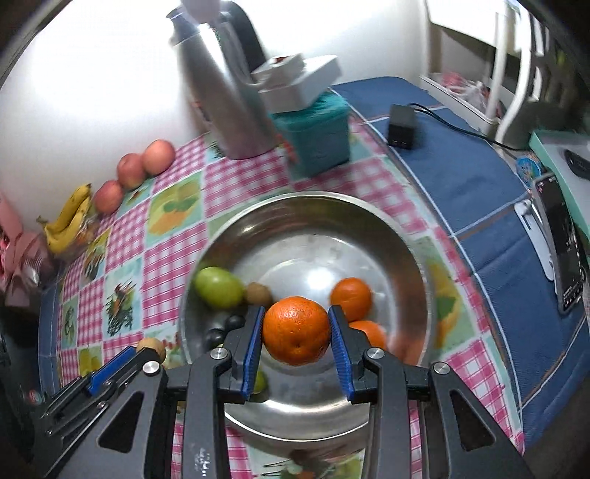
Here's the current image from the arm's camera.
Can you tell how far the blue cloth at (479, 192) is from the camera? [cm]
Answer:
21
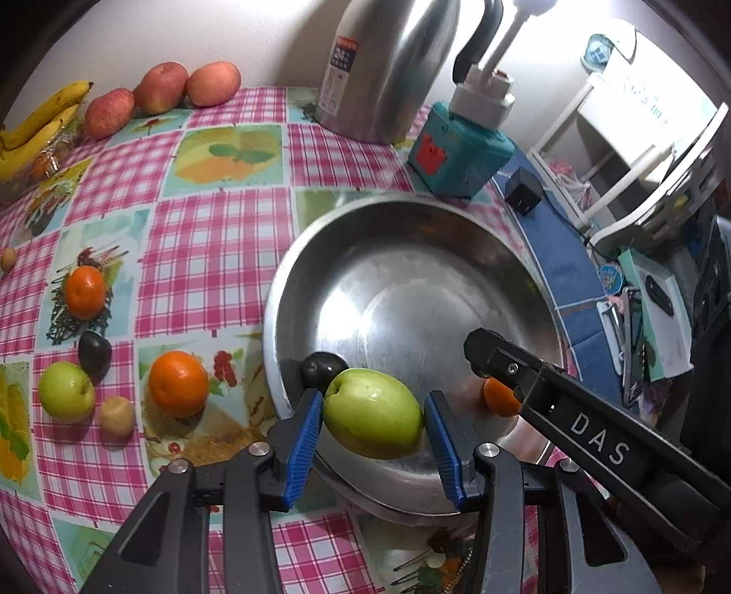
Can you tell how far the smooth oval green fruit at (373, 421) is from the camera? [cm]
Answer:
10
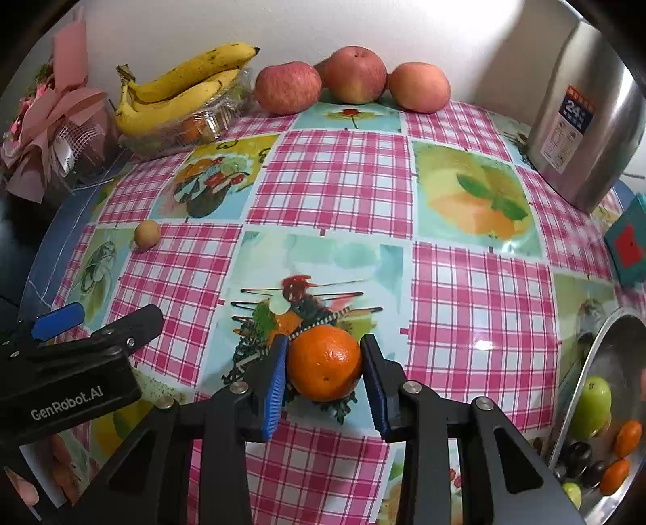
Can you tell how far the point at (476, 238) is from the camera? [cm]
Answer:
15
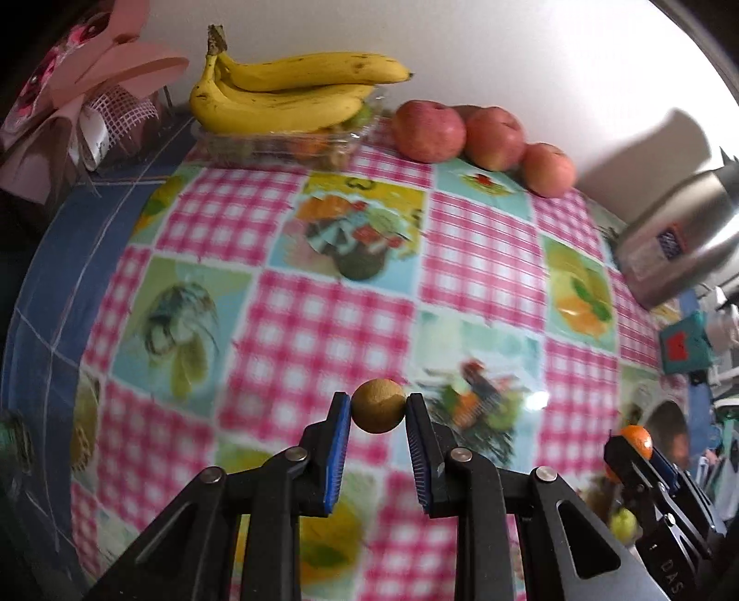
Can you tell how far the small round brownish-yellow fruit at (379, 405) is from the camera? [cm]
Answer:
12
